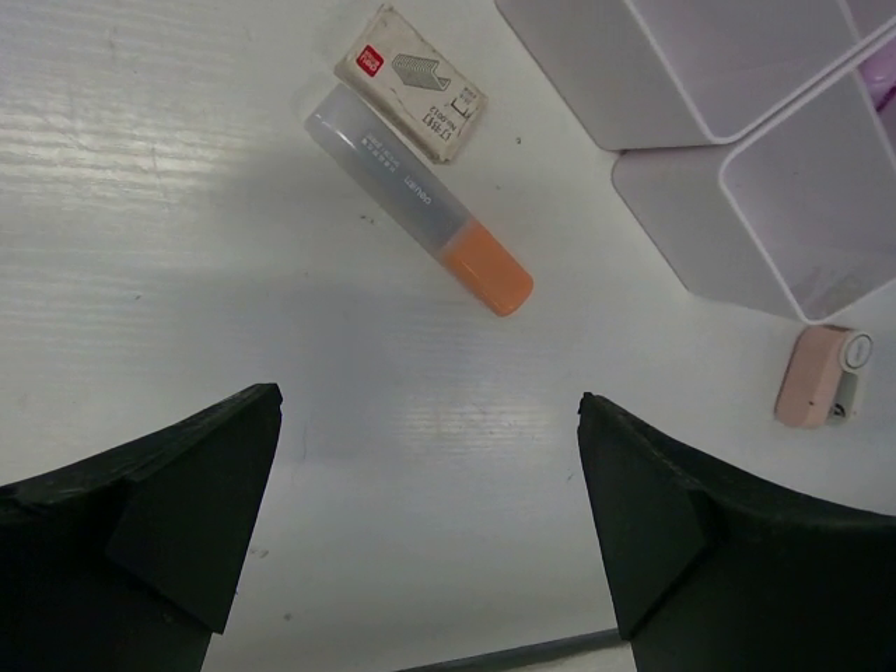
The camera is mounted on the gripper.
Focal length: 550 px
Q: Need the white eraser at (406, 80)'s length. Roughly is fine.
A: 5 cm end to end.
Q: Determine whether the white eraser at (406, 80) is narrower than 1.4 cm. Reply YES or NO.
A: NO
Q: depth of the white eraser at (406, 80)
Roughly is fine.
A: That's 21 cm.
